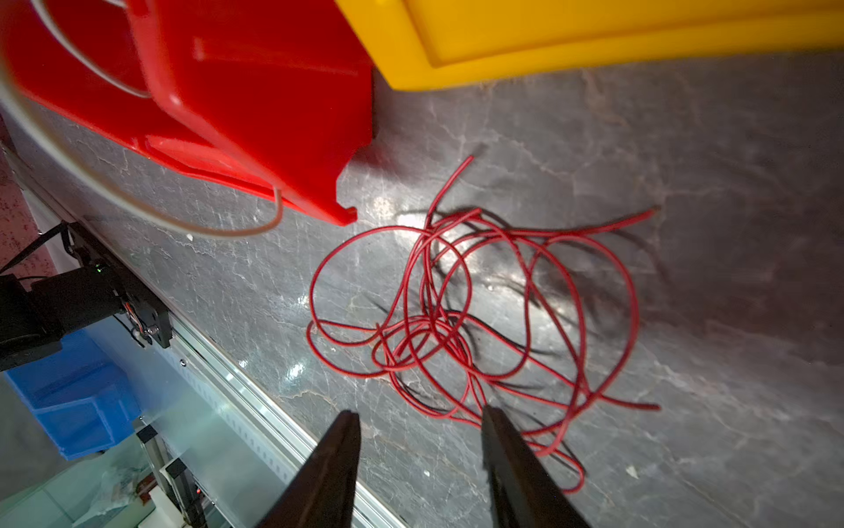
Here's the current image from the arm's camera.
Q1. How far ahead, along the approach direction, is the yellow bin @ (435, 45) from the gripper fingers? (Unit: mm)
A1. Approx. 21 millimetres.

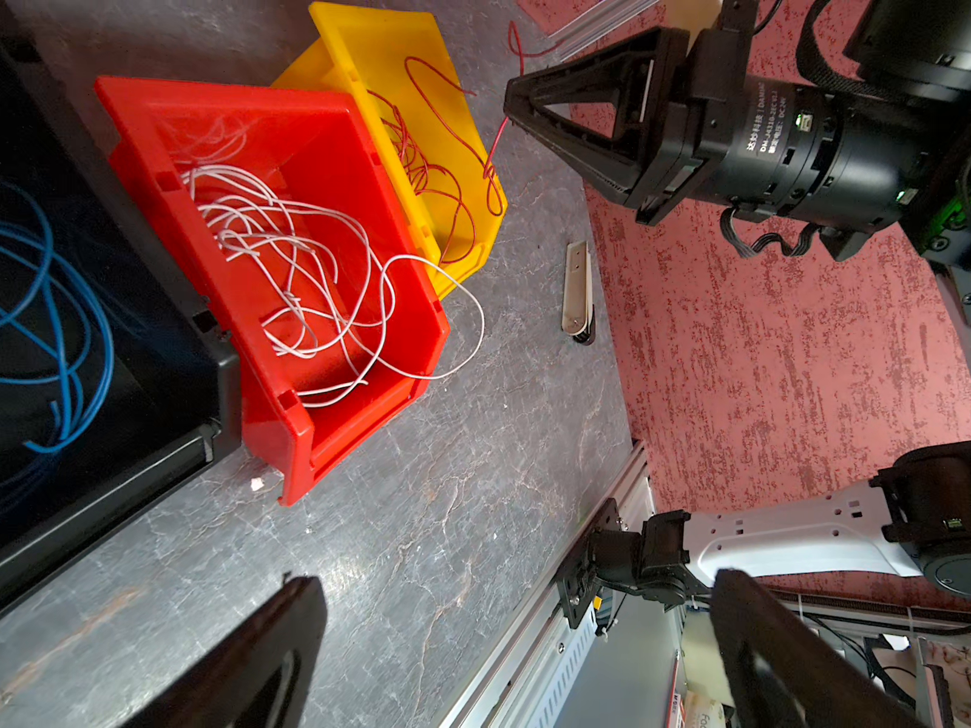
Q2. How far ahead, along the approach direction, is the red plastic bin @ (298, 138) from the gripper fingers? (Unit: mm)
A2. Approx. 201 millimetres.

